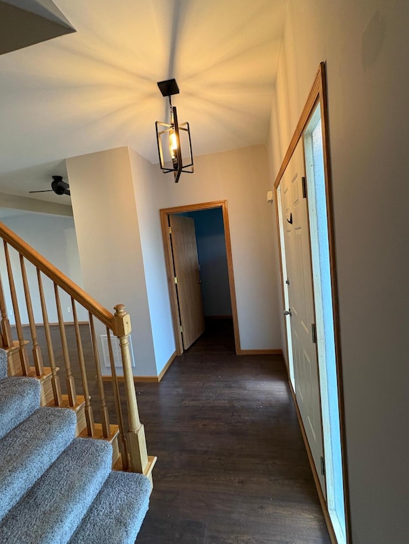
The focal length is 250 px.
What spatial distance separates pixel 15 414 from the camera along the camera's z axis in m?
1.40

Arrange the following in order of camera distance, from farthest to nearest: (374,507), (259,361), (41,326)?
(41,326)
(259,361)
(374,507)

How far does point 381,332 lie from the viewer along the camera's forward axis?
0.61m

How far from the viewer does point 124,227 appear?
2773mm

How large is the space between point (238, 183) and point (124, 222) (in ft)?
4.88

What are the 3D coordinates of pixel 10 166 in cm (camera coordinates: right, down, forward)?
(-225, -123, 284)

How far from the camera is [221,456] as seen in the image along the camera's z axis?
72.0 inches

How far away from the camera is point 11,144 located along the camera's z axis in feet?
7.63

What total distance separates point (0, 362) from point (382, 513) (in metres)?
2.03

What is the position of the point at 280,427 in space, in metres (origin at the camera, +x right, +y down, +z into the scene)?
(0.61, 1.26, 2.04)

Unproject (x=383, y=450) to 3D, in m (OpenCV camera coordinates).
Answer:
(0.46, 0.46, 0.65)

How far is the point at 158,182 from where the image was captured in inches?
129

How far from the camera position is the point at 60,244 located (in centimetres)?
544

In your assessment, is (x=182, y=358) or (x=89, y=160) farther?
(x=182, y=358)

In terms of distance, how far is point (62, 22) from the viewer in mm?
1148

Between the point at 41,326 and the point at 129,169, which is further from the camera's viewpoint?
the point at 41,326

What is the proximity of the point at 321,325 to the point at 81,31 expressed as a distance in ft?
6.34

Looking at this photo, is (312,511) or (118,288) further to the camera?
(118,288)

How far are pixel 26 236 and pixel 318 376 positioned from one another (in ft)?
20.7

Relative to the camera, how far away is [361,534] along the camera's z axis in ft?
2.81

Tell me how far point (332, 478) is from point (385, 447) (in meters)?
0.97

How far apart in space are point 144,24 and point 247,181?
206cm

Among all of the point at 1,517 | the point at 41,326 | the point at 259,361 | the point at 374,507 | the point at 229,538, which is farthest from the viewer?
the point at 41,326
